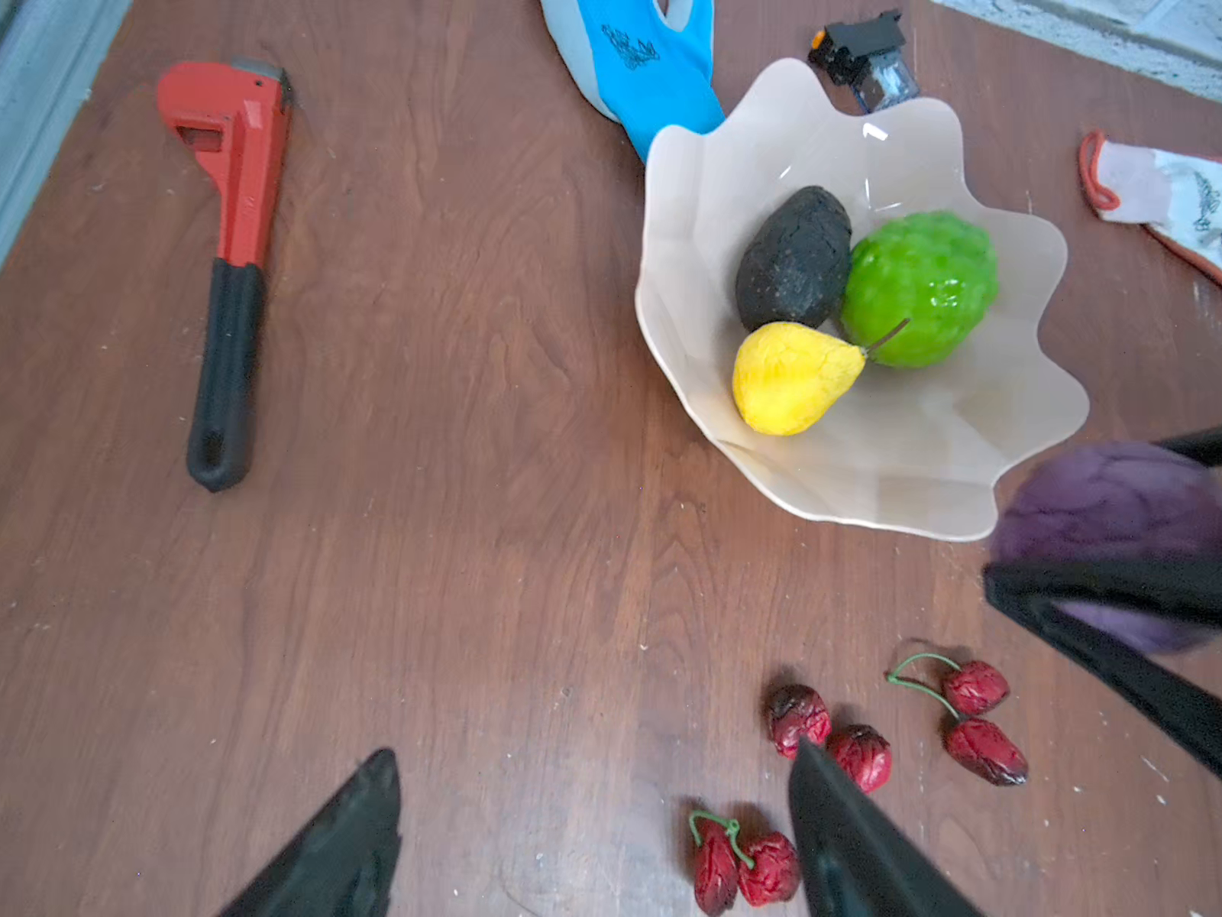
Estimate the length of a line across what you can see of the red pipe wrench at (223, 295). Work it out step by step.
Real span ≈ 21.9 cm
Edges: (223, 64), (223, 489)
Apparent span = 489 - 64 = 425 px
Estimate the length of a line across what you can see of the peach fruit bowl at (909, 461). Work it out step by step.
Real span ≈ 22.7 cm
Edges: (705, 134), (1005, 472)
Apparent span = √((1005 - 705)² + (472 - 134)²) = 452 px
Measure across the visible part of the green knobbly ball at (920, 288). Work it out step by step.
Real span ≈ 7.2 cm
Edges: (866, 237), (969, 334)
Apparent span = √((969 - 866)² + (334 - 237)²) = 141 px
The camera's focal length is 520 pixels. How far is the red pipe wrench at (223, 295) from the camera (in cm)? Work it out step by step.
Depth = focal length · real span / apparent span = 520 · 21.9 / 425 = 26.8 cm
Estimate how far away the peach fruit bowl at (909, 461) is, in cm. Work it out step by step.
Depth = focal length · real span / apparent span = 520 · 22.7 / 452 = 26.1 cm
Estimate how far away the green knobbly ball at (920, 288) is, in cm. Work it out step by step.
Depth = focal length · real span / apparent span = 520 · 7.2 / 141 = 26.6 cm
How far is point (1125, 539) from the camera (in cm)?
14.8
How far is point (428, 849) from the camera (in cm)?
23.2
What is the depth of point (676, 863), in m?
0.249
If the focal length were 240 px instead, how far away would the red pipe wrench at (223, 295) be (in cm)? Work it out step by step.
Depth = focal length · real span / apparent span = 240 · 21.9 / 425 = 12.4 cm
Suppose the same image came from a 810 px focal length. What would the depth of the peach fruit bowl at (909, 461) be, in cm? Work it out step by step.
Depth = focal length · real span / apparent span = 810 · 22.7 / 452 = 40.7 cm
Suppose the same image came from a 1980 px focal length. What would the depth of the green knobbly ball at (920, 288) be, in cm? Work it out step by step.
Depth = focal length · real span / apparent span = 1980 · 7.2 / 141 = 101.1 cm
